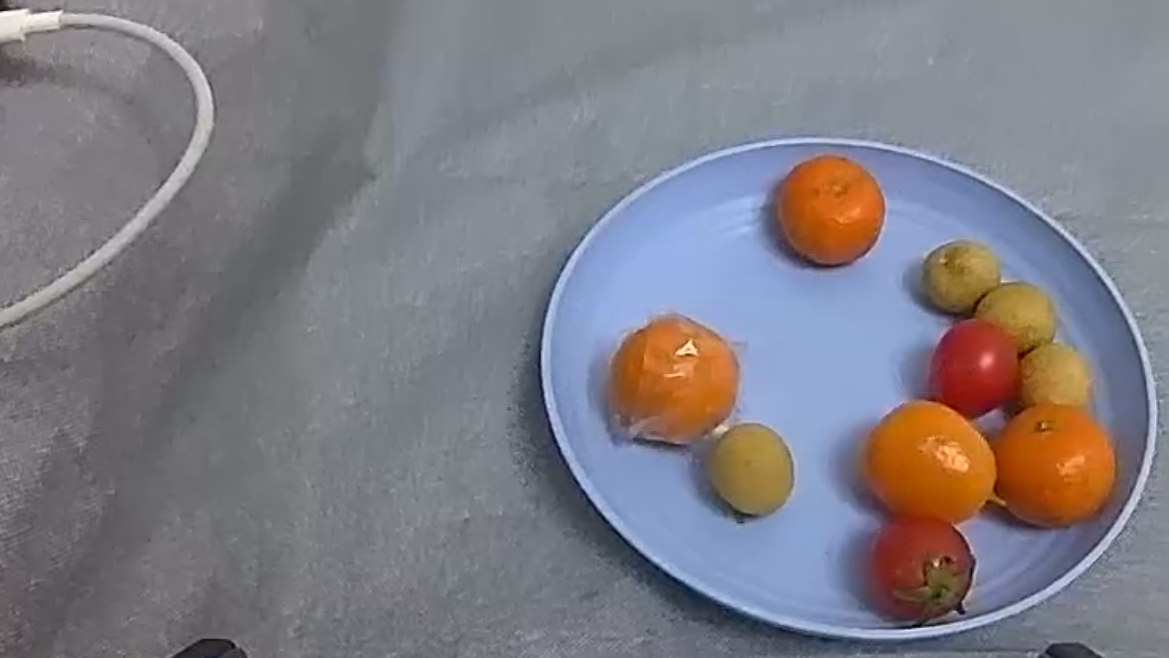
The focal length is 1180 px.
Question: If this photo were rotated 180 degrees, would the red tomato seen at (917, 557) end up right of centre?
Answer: No.

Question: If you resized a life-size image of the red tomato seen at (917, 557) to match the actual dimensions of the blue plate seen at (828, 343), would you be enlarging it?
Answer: Yes.

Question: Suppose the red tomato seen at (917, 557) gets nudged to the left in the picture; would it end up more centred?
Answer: Yes.

